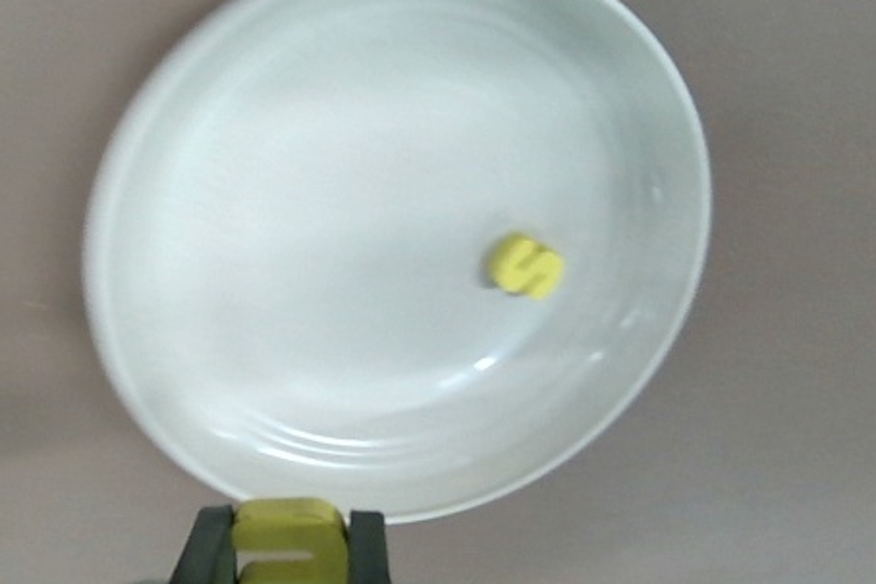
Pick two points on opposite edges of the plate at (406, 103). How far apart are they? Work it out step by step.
Actual span ~ 19.3 cm
Opposite edges: (94, 183), (700, 267)
Span in the image = sqrt((700 - 94)**2 + (267 - 183)**2) = 612 px
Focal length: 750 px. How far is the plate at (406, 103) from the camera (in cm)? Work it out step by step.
Distance from the camera = focal length * actual span / span in the image = 750 * 19.3 / 612 = 23.7 cm
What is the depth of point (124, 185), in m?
0.212
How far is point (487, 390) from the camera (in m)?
0.276
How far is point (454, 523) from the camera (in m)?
0.315
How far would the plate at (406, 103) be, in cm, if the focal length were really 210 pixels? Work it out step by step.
Distance from the camera = focal length * actual span / span in the image = 210 * 19.3 / 612 = 6.6 cm
